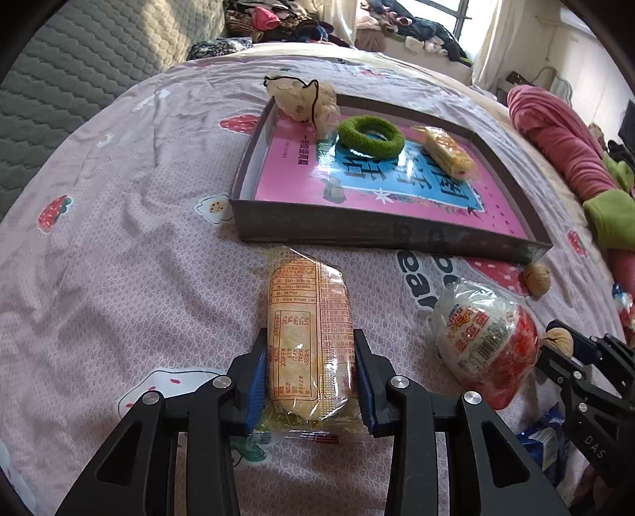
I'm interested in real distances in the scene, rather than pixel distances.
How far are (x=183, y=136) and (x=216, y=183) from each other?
0.12 meters

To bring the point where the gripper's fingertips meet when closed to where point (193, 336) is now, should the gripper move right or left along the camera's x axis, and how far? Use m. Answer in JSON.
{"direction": "left", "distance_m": 0.063}

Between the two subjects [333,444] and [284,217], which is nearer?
[333,444]

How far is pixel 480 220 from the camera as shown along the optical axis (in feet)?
0.65

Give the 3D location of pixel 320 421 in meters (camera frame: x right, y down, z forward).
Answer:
(0.003, 0.059, 0.083)

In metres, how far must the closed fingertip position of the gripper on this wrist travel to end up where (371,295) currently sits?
0.04

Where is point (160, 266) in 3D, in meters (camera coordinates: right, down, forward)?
(-0.097, -0.004, 0.134)

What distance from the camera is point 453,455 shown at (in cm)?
5.2

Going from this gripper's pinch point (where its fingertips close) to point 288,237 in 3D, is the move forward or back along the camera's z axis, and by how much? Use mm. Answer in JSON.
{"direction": "forward", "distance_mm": 30}

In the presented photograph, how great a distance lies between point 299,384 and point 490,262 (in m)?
0.19

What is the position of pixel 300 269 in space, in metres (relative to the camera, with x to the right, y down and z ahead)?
(-0.006, -0.001, 0.121)

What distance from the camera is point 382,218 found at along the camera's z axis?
0.484ft

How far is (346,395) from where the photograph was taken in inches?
3.50

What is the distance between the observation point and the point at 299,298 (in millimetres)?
111

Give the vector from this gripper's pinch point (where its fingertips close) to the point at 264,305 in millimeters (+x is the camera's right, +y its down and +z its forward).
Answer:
(-27, -16, 3)

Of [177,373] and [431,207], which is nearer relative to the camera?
[177,373]

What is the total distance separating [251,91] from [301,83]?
0.531 feet

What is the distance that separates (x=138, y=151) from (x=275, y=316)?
0.880 feet

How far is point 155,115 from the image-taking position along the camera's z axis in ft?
0.85

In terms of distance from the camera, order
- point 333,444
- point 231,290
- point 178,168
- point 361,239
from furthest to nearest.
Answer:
1. point 178,168
2. point 361,239
3. point 231,290
4. point 333,444

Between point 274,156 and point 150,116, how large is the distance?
0.26 meters

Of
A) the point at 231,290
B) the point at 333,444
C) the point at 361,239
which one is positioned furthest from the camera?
the point at 361,239

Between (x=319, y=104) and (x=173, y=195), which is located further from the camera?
(x=319, y=104)

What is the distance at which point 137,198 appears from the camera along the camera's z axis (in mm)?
165

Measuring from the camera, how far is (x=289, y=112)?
20.9 cm

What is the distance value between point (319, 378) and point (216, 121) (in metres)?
0.30

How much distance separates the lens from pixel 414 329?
0.14 metres
